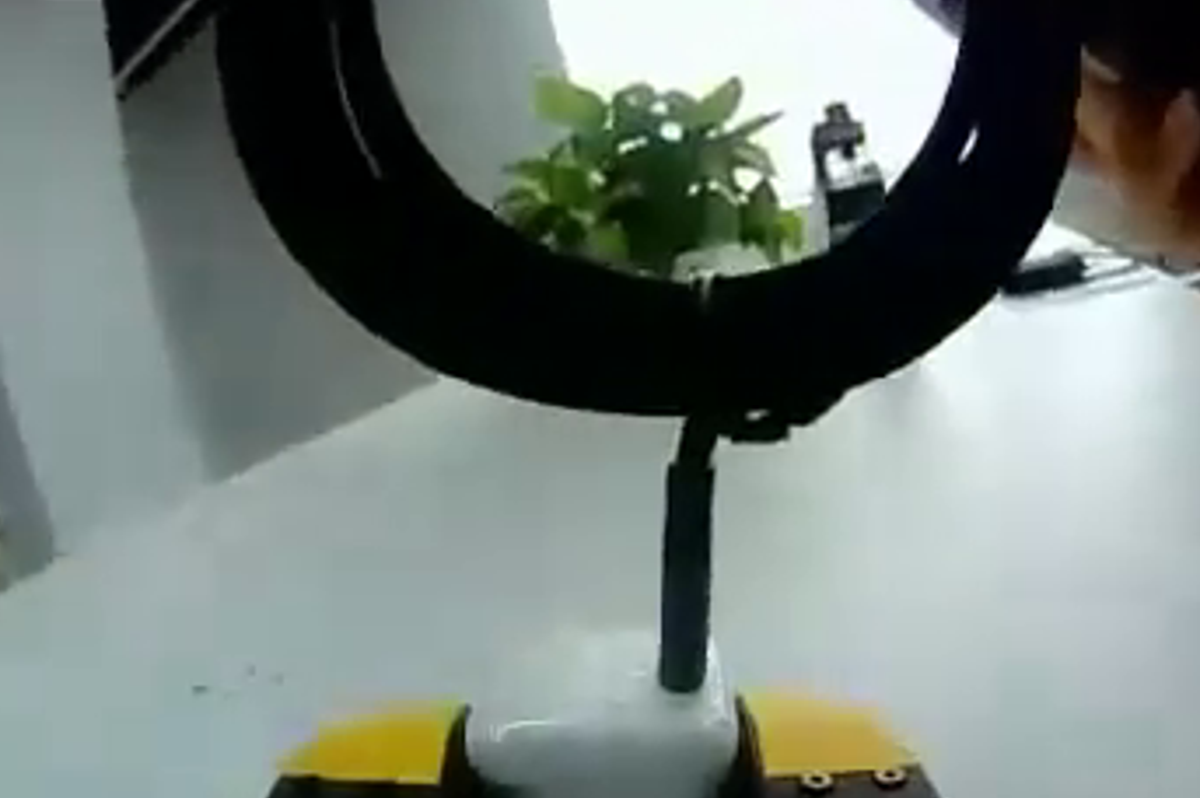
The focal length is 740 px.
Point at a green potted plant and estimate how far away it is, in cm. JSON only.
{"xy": [655, 183], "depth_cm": 79.7}
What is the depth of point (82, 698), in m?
0.347
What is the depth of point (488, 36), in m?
2.422
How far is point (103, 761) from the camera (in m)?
0.273
